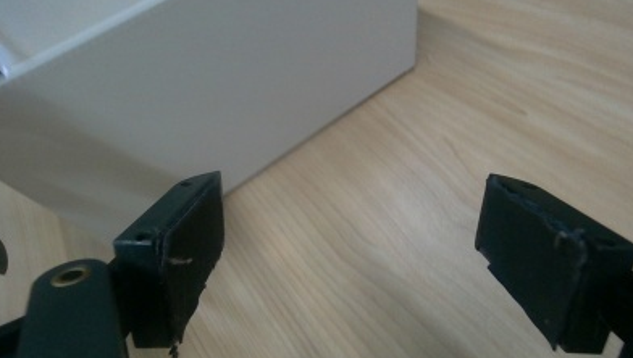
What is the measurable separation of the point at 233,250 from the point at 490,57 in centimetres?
26.5

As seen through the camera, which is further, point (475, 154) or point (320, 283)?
point (475, 154)

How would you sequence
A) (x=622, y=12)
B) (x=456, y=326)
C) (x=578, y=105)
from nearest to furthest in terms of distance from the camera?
(x=456, y=326)
(x=578, y=105)
(x=622, y=12)

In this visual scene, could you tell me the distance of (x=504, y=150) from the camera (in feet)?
0.807

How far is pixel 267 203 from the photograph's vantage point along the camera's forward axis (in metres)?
0.258

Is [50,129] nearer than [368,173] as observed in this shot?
Yes

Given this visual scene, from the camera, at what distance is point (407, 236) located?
224 mm

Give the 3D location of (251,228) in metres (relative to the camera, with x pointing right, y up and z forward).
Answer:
(-0.046, -0.035, 0.248)

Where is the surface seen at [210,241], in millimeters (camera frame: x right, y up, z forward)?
(-26, -15, 87)

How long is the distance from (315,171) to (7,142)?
0.177m

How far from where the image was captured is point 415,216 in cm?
23.0

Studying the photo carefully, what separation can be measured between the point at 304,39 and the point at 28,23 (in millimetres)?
253

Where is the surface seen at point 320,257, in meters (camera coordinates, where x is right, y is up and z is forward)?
(0.003, -0.051, 0.227)

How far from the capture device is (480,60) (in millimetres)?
300

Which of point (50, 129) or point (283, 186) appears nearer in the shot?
point (50, 129)

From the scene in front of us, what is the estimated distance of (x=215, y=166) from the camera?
0.801ft

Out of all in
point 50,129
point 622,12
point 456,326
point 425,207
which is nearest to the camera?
point 50,129

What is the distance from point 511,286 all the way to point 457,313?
0.411 ft

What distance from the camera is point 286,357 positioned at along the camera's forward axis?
0.647 feet

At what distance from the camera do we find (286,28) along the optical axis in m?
0.210

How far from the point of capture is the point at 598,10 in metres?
0.309

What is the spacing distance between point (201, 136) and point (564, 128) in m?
0.250

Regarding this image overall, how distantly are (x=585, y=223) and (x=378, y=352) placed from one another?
150 mm
